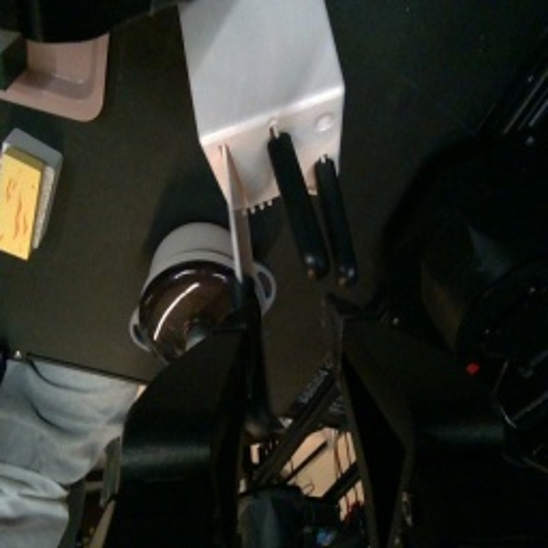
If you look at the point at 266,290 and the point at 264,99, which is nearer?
the point at 264,99

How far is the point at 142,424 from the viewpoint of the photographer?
7.3cm

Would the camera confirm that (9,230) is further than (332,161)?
Yes

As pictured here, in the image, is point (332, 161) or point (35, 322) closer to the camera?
point (332, 161)

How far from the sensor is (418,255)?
37.1cm

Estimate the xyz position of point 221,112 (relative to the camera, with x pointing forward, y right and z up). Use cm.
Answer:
(16.1, -2.6, 5.8)

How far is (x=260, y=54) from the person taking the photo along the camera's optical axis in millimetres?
164

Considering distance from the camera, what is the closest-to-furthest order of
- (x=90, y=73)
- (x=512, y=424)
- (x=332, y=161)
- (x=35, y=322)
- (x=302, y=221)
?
(x=302, y=221), (x=332, y=161), (x=90, y=73), (x=512, y=424), (x=35, y=322)

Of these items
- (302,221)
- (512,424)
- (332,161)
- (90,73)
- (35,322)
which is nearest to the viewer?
(302,221)

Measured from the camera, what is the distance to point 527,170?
12.89 inches

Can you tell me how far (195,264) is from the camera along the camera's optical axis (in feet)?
0.954

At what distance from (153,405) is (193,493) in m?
0.017

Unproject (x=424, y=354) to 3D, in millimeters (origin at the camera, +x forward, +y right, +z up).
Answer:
(89, 40, -16)

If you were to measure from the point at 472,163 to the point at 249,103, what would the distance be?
10.30 inches

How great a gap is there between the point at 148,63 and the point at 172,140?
49 millimetres

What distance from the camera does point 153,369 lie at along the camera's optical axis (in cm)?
44.7

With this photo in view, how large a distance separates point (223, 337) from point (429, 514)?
66mm

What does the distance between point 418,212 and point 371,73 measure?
0.122 m

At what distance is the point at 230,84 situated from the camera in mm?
163

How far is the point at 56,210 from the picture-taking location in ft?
1.037

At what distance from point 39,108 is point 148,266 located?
143 mm

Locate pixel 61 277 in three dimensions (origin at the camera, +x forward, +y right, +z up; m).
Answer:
(0.354, -0.229, -0.003)

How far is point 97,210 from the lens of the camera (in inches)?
12.62
